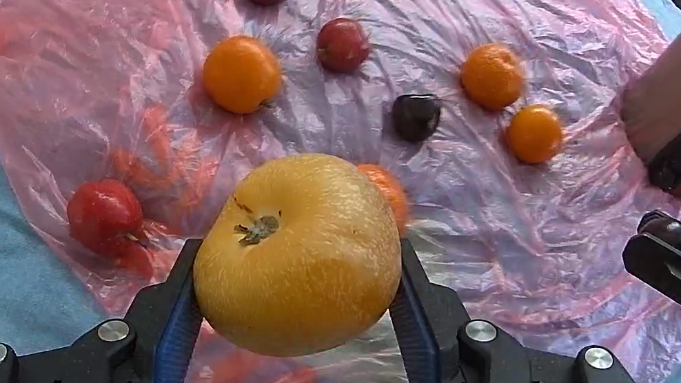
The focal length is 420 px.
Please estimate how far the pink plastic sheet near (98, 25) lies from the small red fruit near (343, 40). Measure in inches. approximately 5.7 in
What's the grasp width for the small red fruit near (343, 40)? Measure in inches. approximately 1.2 in
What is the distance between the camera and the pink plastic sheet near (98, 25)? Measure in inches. approximately 8.8 in
